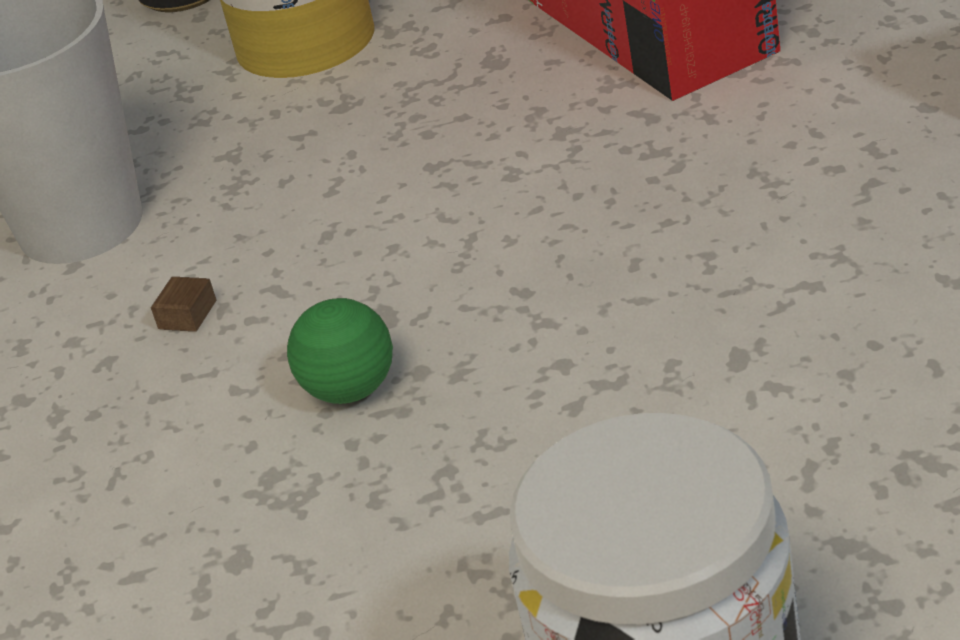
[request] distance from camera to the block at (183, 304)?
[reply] 85.2 cm.
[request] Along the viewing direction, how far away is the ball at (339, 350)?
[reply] 77.4 cm.
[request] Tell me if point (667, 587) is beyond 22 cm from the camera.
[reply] Yes.
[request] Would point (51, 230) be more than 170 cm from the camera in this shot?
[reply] No.
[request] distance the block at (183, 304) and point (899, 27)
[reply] 37.5 cm.
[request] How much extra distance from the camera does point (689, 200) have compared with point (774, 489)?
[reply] 15.4 cm.
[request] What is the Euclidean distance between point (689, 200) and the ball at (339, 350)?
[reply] 19.0 cm.
